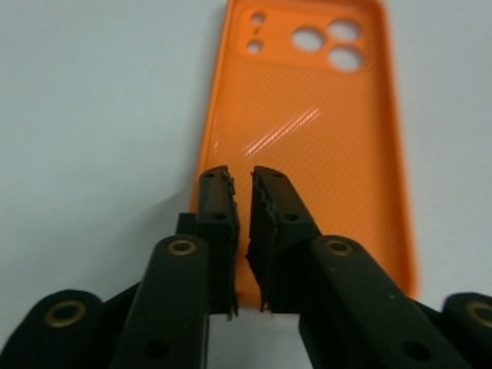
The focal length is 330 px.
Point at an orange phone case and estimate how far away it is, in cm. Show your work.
Location: (303, 116)
Edge pixels: (201, 156), (400, 142)
Span in the image = √((400 - 201)² + (156 - 142)²) = 199 px
True span ≈ 8.0 cm
Depth = focal length · true span / span in the image = 330 · 8.0 / 199 = 13.3 cm
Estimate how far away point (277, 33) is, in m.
0.160
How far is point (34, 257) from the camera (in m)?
0.111
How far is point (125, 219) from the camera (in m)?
0.118
